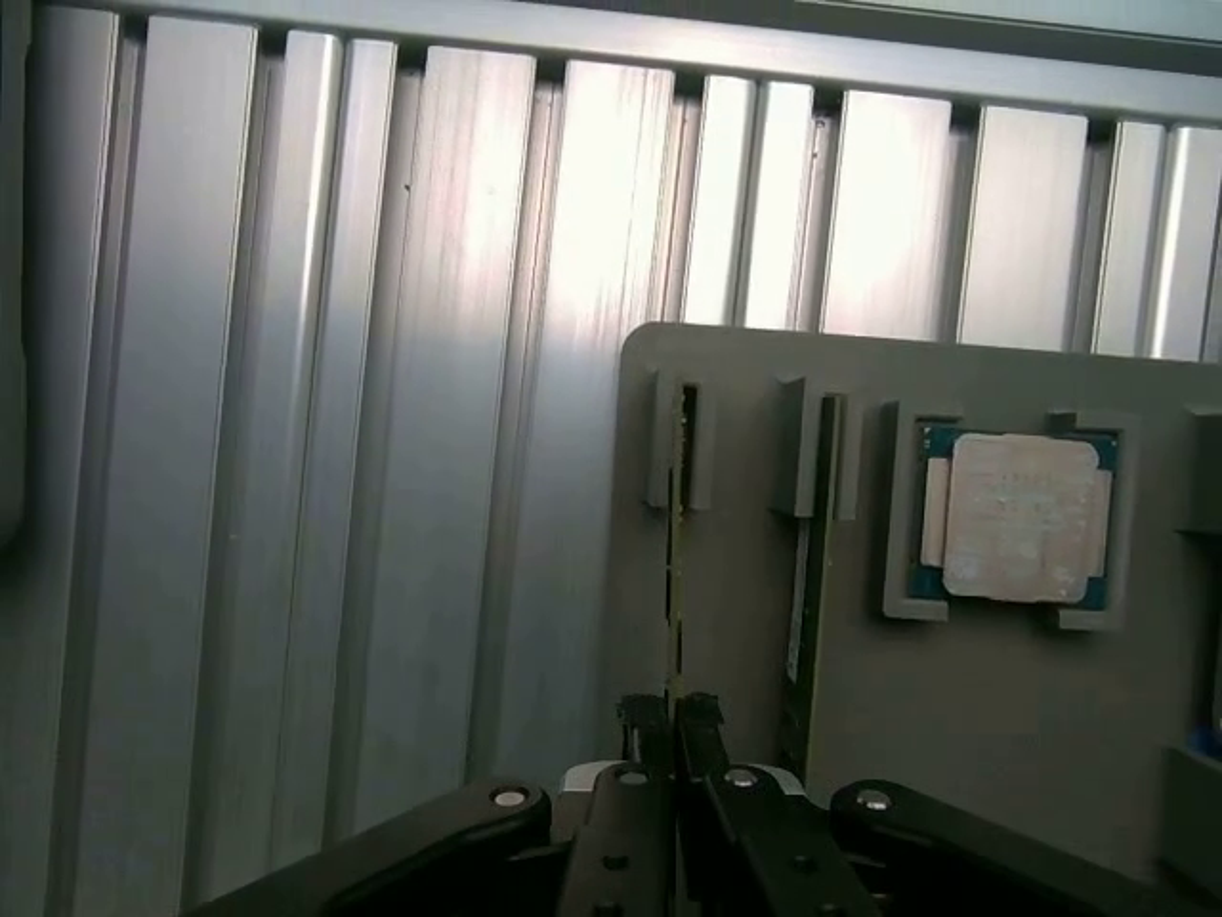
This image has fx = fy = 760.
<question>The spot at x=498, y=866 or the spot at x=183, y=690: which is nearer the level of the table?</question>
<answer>spot at x=183, y=690</answer>
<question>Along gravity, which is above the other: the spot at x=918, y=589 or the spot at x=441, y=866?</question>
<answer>spot at x=441, y=866</answer>
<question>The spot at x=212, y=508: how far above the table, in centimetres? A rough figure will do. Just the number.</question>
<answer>0</answer>
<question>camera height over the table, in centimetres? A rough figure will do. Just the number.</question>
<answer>21</answer>
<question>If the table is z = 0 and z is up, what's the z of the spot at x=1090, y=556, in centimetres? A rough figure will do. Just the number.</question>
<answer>2</answer>
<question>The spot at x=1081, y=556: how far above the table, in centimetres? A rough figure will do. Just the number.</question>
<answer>2</answer>
